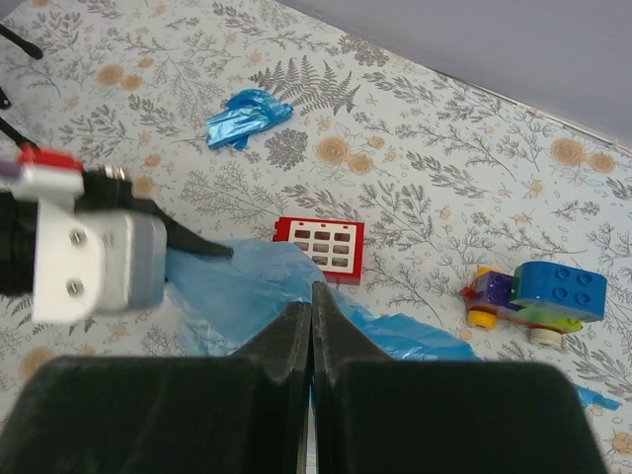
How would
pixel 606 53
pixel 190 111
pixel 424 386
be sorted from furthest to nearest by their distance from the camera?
pixel 190 111 > pixel 606 53 > pixel 424 386

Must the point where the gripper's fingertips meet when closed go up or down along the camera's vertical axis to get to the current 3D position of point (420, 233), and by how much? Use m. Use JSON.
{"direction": "up", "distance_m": 0.028}

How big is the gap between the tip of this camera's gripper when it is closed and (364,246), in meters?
0.310

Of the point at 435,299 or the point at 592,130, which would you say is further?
the point at 592,130

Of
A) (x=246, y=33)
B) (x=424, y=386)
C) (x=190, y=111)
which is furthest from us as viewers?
(x=246, y=33)

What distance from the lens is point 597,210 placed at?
44.9cm

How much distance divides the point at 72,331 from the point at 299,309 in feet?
1.440

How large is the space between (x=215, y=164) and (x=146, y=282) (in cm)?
36.9

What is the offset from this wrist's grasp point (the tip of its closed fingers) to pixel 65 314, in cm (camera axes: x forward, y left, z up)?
(0.3, 9.8, -1.0)

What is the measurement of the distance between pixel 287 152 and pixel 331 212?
0.103 m

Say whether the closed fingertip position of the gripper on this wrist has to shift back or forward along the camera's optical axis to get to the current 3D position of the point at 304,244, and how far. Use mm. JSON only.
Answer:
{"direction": "forward", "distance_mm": 275}

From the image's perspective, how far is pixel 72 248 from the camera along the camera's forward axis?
15.2cm

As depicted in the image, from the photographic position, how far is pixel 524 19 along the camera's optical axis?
1.422 ft

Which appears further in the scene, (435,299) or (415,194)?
(415,194)

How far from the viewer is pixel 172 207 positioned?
0.489 meters

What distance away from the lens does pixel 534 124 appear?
49.3 cm

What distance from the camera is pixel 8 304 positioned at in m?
0.460

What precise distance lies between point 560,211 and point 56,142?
664 mm

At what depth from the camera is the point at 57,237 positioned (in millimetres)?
154

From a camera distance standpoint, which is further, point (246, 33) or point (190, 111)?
point (246, 33)

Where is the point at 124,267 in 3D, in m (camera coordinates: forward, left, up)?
(0.152, 0.075, -0.010)

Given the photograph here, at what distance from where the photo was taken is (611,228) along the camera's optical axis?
44.0cm

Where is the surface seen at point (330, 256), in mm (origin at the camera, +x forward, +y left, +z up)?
(417, -15, -16)

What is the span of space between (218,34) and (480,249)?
48.8 centimetres

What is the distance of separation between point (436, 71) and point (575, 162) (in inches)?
8.59

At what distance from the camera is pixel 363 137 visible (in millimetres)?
504

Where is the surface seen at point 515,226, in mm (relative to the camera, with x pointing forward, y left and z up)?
(449, -232, 17)
